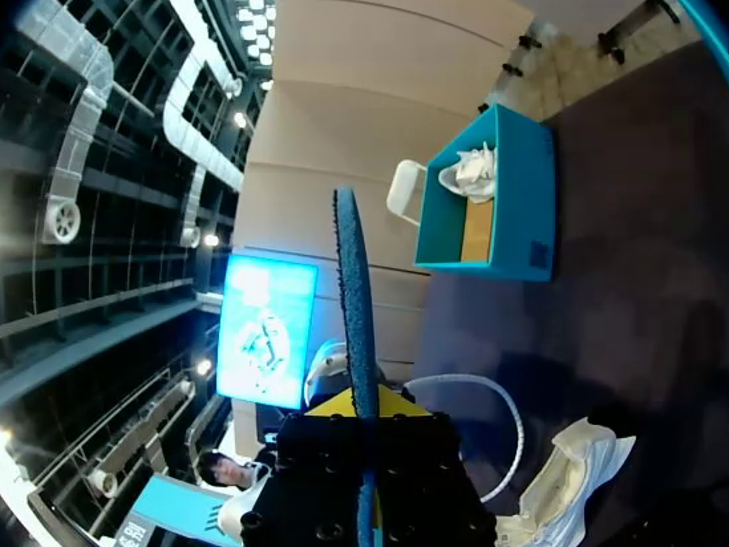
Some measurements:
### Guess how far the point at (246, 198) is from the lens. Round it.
76 inches

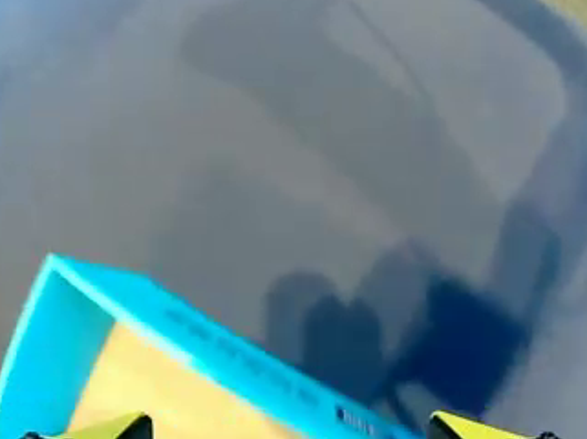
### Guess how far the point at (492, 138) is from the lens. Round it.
15 inches

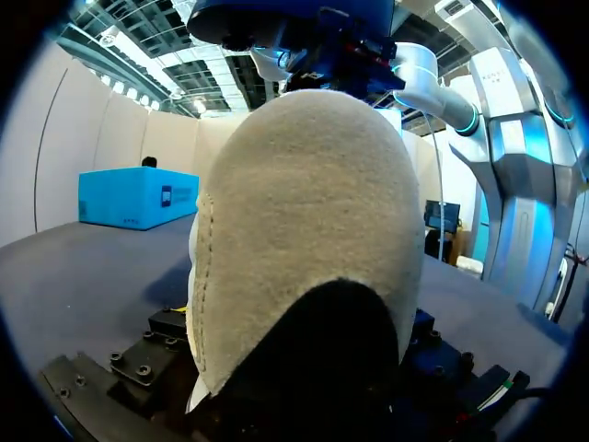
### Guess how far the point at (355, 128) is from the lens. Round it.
2 inches

